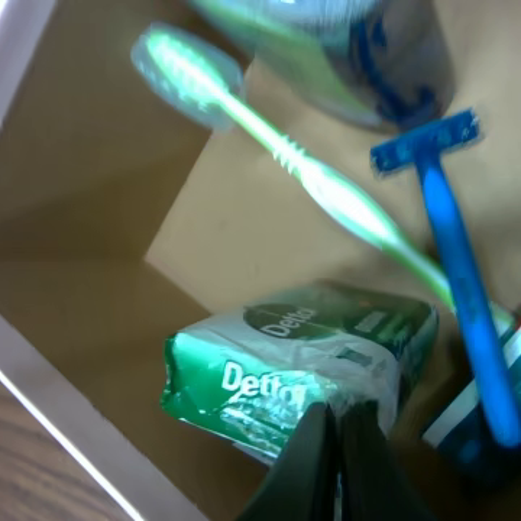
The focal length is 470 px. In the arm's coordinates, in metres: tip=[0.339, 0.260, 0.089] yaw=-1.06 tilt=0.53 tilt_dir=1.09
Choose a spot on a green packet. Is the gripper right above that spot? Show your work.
Green packet: pixel (259, 382)
Going straight down, the gripper lands at: (407, 347)
Gap right in the picture ≈ -0.016 m
Gap up in the picture ≈ 0.009 m (as if seen from straight overhead; perspective puts the point's pixel below the landing spot)
Picture right, in the arm's axes = (cos(yaw), sin(yaw)) = (cos(-1.06), sin(-1.06)) = (0.489, -0.872)
Picture up, in the arm's axes = (-sin(yaw), cos(yaw)) = (0.872, 0.489)
Move = gap right * picture right + gap up * picture up = -0.016 * (0.489, -0.872) + 0.009 * (0.872, 0.489) = (0.000, 0.018) m
New position = tip + move = (0.339, 0.260) + (0.000, 0.018) = (0.339, 0.278) m
Length of the move = sqrt(0.000^2 + 0.018^2) = 0.018 m
Lined up (within 0.02 m)? 0.018 < 0.02, so yes
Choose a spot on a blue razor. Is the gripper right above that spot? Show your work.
Blue razor: pixel (417, 149)
Going straight down, the gripper lands at: (407, 347)
Gap right in the picture ≈ 0.005 m
Gap up in the picture ≈ 0.077 m
Picture right, in the arm's axes = (cos(yaw), sin(yaw)) = (cos(-1.06), sin(-1.06)) = (0.489, -0.872)
Picture up, in the arm's axes = (-sin(yaw), cos(yaw)) = (0.872, 0.489)
Move = gap right * picture right + gap up * picture up = 0.005 * (0.489, -0.872) + 0.077 * (0.872, 0.489) = (0.070, 0.033) m
New position = tip + move = (0.339, 0.260) + (0.070, 0.033) = (0.409, 0.293) m
Length of the move = sqrt(0.070^2 + 0.033^2) = 0.077 m
Lined up (within 0.02 m)? 0.077 >= 0.02, so no
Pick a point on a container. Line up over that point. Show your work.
Container: pixel (102, 223)
Going straight down, the gripper lands at: (407, 347)
Gap right in the picture ≈ -0.120 m
Gap up in the picture ≈ 0.049 m
Picture right, in the arm's axes = (cos(yaw), sin(yaw)) = (cos(-1.06), sin(-1.06)) = (0.489, -0.872)
Picture up, in the arm's axes = (-sin(yaw), cos(yaw)) = (0.872, 0.489)
Move = gap right * picture right + gap up * picture up = -0.120 * (0.489, -0.872) + 0.049 * (0.872, 0.489) = (-0.016, 0.129) m
New position = tip + move = (0.339, 0.260) + (-0.016, 0.129) = (0.323, 0.389) m
Length of the move = sqrt((-0.016)^2 + 0.129^2) = 0.130 m
Lined up before moving (within 0.02 m)? 0.130 >= 0.02, so no
